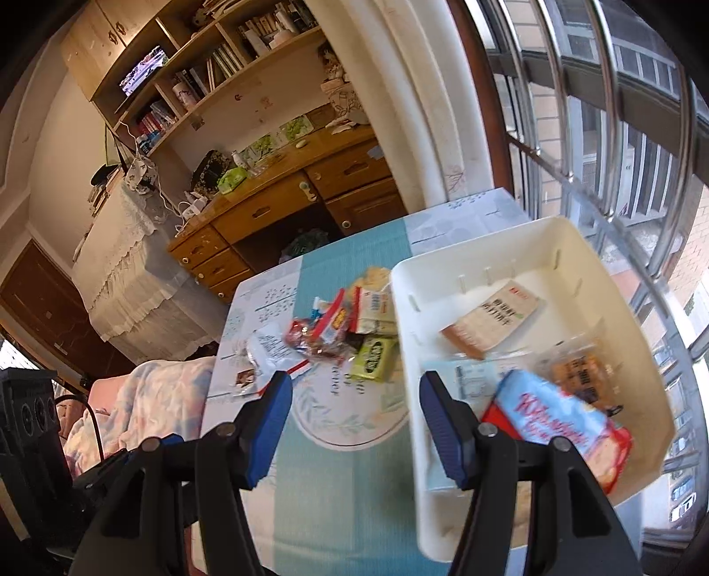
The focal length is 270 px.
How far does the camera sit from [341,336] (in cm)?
35.2

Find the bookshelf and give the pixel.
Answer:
(222, 58)

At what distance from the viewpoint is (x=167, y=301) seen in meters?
1.276

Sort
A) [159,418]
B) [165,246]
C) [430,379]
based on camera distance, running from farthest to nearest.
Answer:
[165,246] > [159,418] > [430,379]

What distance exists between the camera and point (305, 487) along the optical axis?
290mm

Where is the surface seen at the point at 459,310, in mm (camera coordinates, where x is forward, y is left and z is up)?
(347, -141, -7)

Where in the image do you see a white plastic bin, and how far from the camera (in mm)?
[573,284], 271 mm

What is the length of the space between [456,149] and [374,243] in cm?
23.6

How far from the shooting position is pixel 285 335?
463 mm

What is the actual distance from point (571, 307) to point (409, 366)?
0.238 meters

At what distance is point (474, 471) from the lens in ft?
0.208

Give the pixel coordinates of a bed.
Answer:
(146, 399)

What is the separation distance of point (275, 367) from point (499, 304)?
32.5 centimetres

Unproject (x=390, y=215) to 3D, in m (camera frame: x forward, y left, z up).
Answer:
(1.016, -0.138, 0.353)

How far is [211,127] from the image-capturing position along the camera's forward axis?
1.113 meters

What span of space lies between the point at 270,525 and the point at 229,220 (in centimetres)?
109.6

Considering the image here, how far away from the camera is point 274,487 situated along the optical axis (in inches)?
11.99

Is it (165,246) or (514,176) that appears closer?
(514,176)

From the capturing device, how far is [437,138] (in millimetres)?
373

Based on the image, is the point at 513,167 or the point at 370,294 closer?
the point at 370,294

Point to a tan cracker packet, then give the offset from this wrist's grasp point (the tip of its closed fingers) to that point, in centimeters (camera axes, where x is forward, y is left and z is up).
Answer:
(492,324), offset (16.1, -16.0, 1.4)
